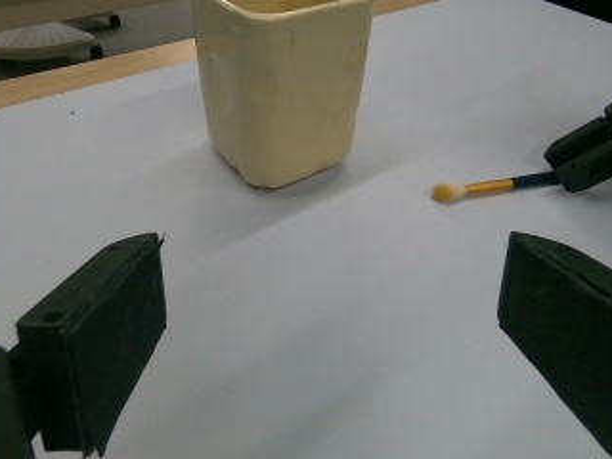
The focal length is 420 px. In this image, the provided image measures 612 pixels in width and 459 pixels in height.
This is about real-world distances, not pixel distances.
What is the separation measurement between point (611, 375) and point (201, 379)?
154mm

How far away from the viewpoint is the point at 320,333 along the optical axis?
20.0 centimetres

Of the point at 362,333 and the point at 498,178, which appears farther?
the point at 498,178

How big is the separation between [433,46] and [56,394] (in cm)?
46.8

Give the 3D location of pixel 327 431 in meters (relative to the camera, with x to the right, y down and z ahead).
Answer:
(0.009, 0.083, 0.170)

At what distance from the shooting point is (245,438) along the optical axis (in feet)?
0.543

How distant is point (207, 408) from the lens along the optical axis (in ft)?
0.568

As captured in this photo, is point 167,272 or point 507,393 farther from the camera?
point 167,272

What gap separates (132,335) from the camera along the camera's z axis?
7.9 centimetres

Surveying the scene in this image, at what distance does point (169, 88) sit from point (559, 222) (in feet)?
1.031

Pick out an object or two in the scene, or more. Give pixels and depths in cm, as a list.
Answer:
- cream cup [284,85]: 21.2 cm

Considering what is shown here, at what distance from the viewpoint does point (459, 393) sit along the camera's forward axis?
0.184 metres

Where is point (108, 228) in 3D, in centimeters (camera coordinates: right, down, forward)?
(-11.7, -0.1, 24.1)

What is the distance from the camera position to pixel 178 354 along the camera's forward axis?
189 millimetres

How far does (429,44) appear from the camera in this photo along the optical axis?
44.2cm

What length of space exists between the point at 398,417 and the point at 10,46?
6.107 ft

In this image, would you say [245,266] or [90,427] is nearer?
[90,427]

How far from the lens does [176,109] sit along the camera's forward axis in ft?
1.089
